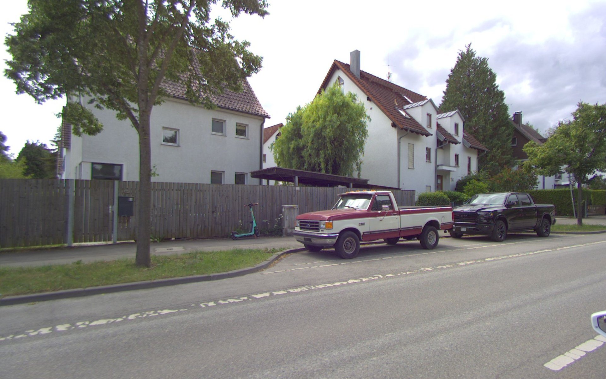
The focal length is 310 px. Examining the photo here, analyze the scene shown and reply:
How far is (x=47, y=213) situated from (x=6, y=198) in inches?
37.3

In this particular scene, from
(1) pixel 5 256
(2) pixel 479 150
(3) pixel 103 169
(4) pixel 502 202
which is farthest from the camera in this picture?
(2) pixel 479 150

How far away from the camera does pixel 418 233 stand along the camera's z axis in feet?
32.8

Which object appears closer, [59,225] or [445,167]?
[59,225]

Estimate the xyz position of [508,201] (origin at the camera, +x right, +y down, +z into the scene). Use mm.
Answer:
(8264, 382, 12617)

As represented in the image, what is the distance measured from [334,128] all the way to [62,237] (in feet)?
40.2

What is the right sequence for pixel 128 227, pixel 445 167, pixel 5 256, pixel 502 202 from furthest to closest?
pixel 445 167, pixel 502 202, pixel 128 227, pixel 5 256

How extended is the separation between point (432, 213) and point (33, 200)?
1181cm

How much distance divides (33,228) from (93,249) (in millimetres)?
1778

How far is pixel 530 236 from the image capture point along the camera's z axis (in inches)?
510

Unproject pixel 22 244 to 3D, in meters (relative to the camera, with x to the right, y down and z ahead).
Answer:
(-7.73, 1.39, 8.50)

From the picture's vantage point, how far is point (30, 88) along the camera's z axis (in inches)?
299

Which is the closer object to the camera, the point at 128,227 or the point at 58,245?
the point at 58,245

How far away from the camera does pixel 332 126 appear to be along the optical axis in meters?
16.3

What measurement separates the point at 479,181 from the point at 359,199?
1290 cm

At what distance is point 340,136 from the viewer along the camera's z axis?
56.2 ft

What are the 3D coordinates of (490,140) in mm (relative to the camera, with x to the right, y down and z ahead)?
(19149, -5065, 32131)

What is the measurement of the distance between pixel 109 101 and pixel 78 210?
348cm

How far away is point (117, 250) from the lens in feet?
28.1

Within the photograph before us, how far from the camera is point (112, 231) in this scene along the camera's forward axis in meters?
9.56

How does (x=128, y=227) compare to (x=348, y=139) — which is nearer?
(x=128, y=227)

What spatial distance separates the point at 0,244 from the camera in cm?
827

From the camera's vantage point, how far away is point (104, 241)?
968 centimetres
